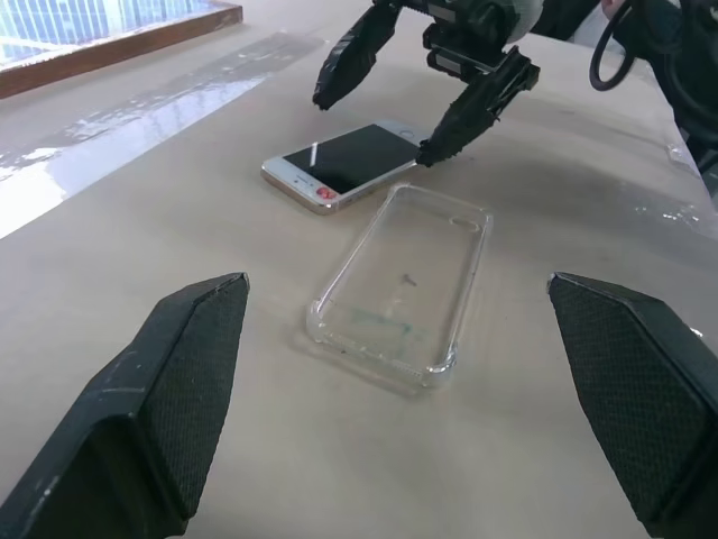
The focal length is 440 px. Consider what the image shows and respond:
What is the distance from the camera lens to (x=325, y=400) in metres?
0.146

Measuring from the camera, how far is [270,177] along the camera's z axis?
0.245 m

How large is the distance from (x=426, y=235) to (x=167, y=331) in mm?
174

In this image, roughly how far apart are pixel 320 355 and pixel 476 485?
6.6cm

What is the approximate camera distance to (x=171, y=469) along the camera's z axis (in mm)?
63

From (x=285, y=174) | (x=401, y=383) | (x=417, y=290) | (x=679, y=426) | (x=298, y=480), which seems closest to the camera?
(x=679, y=426)

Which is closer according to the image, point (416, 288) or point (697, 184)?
point (416, 288)

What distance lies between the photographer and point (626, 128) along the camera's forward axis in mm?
416

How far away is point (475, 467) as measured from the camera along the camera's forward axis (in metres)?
0.133

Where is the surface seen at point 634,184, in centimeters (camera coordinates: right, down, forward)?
(20.2, -6.4, 32.2)

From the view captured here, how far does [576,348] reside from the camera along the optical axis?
0.295 ft

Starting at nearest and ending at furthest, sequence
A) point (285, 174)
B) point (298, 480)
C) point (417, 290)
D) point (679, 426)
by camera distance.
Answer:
point (679, 426), point (298, 480), point (417, 290), point (285, 174)

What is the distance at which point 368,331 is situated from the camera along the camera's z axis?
6.76 inches

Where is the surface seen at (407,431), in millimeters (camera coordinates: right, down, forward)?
(15, 51, 140)

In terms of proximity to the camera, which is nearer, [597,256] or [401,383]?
[401,383]

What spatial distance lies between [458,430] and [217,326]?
94 millimetres

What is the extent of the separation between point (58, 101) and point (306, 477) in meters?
0.296

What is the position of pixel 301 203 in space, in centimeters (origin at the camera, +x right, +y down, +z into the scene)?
(-3.1, -3.6, 23.4)

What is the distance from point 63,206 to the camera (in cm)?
20.3

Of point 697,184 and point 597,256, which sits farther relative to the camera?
point 697,184

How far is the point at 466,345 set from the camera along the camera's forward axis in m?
0.173

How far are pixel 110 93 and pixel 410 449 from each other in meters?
0.309

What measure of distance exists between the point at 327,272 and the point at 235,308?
0.336 feet
